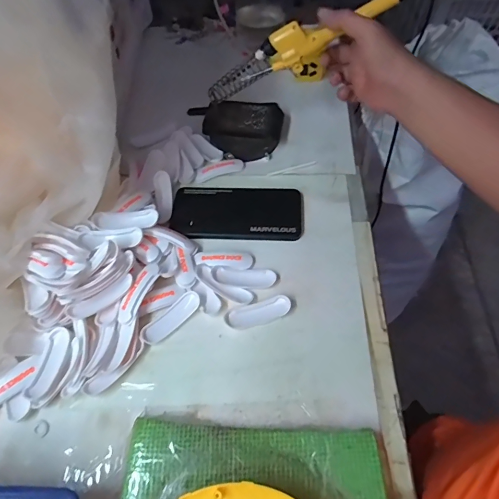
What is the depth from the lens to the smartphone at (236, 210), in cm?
47.8
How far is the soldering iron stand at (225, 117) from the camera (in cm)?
51.0
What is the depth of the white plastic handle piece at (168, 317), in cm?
40.4
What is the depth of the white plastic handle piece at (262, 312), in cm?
40.9
